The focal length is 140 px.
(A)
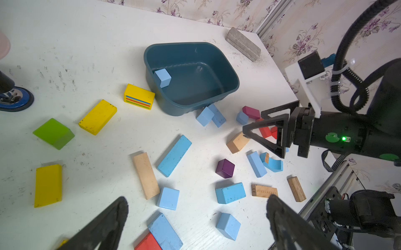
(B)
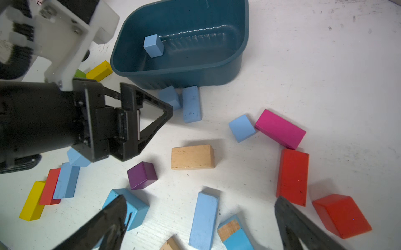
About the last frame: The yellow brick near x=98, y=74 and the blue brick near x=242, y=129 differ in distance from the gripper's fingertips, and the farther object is the yellow brick.
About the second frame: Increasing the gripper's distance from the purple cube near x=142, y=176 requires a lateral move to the right.
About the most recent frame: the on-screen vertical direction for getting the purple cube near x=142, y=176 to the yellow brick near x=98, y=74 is up
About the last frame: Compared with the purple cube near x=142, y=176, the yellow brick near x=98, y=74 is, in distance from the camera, farther.
